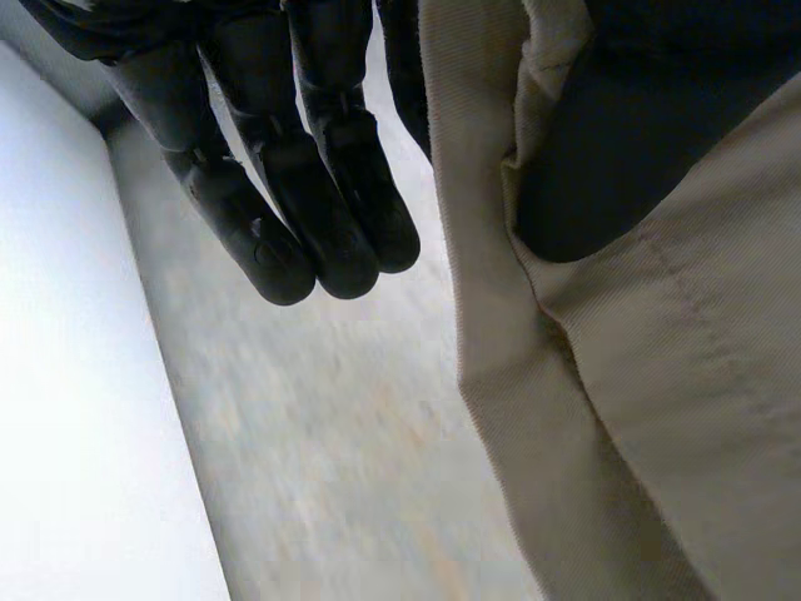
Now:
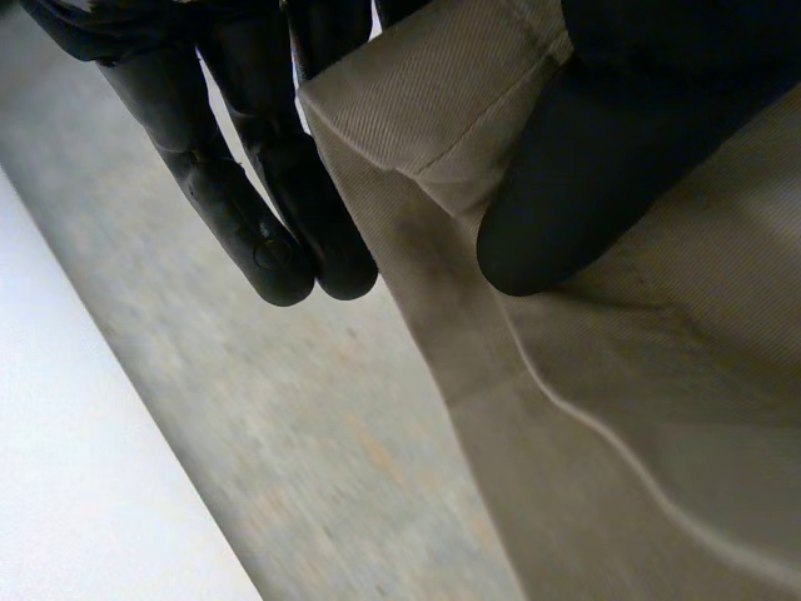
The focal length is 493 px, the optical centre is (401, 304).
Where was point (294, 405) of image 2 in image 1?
[352, 488]
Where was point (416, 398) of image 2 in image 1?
[500, 502]
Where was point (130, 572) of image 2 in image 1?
out of view
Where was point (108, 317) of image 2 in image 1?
[180, 366]
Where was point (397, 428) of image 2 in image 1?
[473, 538]
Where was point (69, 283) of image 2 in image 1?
[152, 329]
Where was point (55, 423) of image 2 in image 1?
[85, 465]
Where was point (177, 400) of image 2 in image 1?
[227, 464]
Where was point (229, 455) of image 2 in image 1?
[270, 539]
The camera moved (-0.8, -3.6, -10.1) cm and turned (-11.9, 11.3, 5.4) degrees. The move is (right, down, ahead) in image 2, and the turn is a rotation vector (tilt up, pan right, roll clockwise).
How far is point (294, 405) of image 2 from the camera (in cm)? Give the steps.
Match in image 1: (352, 488)
Lens distortion: small
With the camera's turn undone = (352, 488) rotated by (11.9, -11.3, -5.4) degrees = (269, 391)
Disparity in x = 269 - 294 = -25 px
Pixels from centre = 269 - 401 = -132 px
Depth = (focal length * move right - pixels from centre * move ahead) / disparity = (493 * (-0.8) - (-132) * (-10.1)) / (-25) = (-394.4 - 1333.2) / (-25) = -1727.6 / (-25) = 69.1 cm
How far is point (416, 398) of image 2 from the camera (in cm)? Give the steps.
Match in image 1: (500, 502)
Lens distortion: small
With the camera's turn undone = (500, 502) rotated by (11.9, -11.3, -5.4) degrees = (411, 383)
Disparity in y = 383 - 398 = -15 px
Pixels from centre = 383 - 304 = 79 px
Depth = (focal length * move down - pixels from centre * move ahead) / disparity = (493 * (-3.6) - 79 * (-10.1)) / (-15) = (-1774.8 - (-797.9)) / (-15) = -976.9 / (-15) = 65.1 cm
